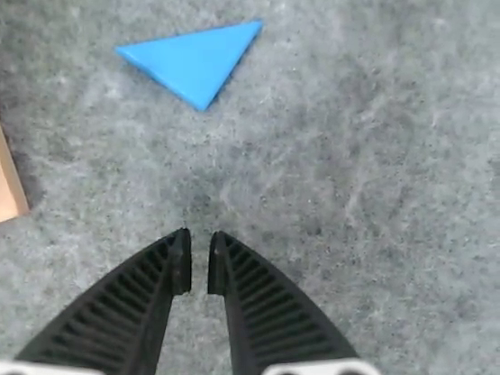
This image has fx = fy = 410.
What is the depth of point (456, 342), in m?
0.154
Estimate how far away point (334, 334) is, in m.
0.088
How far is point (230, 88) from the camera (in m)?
0.141
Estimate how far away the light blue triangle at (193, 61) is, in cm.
13.1
